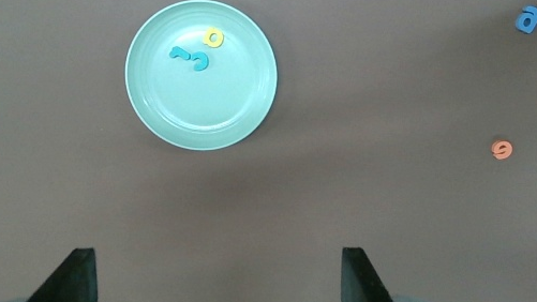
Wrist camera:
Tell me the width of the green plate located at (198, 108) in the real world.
approximately 7.7 in
